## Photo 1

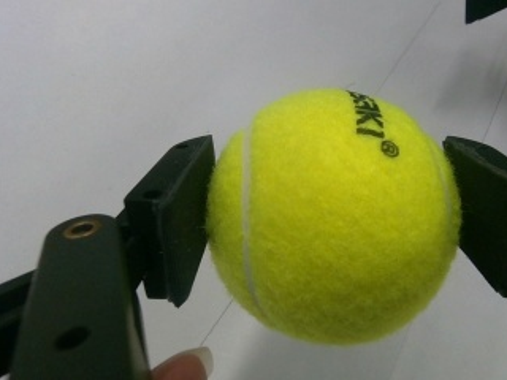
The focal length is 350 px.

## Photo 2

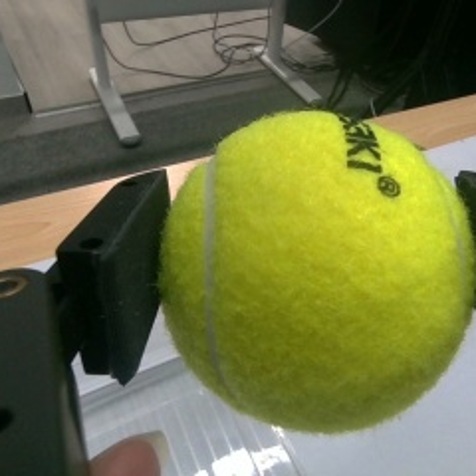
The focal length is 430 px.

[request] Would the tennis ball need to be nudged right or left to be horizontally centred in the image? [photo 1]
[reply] left
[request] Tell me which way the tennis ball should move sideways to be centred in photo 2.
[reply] left
